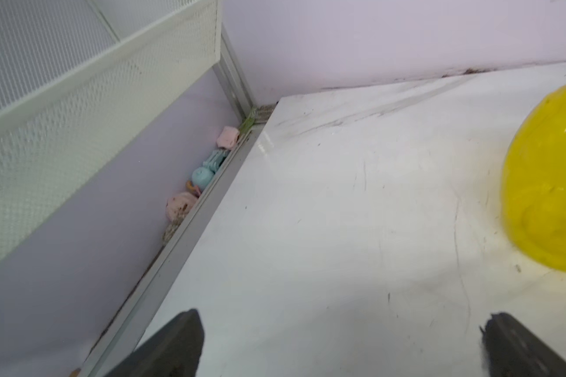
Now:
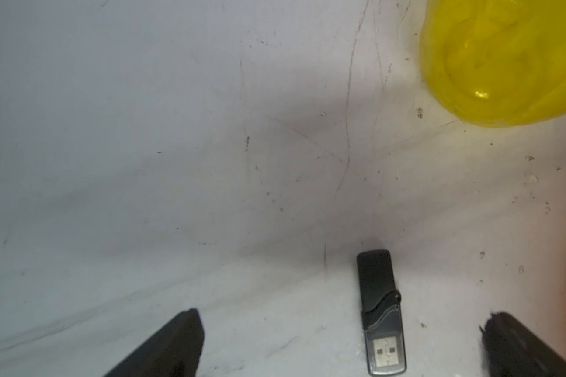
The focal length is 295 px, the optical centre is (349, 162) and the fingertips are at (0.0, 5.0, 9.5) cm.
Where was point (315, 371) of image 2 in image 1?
out of view
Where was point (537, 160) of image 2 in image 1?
out of view
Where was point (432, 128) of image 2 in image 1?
[532, 279]
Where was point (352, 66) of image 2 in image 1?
[457, 240]
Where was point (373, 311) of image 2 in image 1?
out of view
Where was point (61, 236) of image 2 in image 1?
[257, 374]
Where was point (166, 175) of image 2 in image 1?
[332, 324]
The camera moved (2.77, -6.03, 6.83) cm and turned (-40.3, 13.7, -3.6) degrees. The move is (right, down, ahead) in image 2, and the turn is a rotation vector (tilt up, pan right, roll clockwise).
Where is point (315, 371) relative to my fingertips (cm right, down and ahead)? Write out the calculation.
Same point in image 1: out of view, so can't triangulate
Estimated depth: about 14.4 cm
Right of the camera: about -1.6 cm
Down from the camera: about 9.6 cm
Offset = (right, down, depth) - fingertips = (-1.6, 9.6, 14.4) - (0.0, 5.0, 9.5) = (-1.6, 4.6, 4.9) cm
Would the fingertips close on that exact spot? no
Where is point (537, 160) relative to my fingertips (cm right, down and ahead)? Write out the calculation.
Same point in image 1: out of view, so can't triangulate
Estimated depth: about 16.2 cm
Right of the camera = (x - centre x) * depth / focal length = (537 - 349) * 16.2 / 295 = 10.3 cm
Down from the camera = (y - centre y) * depth / focal length = (160 - 162) * 16.2 / 295 = -0.1 cm
Offset = (right, down, depth) - fingertips = (10.3, -0.1, 16.2) - (0.0, 5.0, 9.5) = (10.3, -5.1, 6.7) cm
Would the fingertips close on that exact spot? no
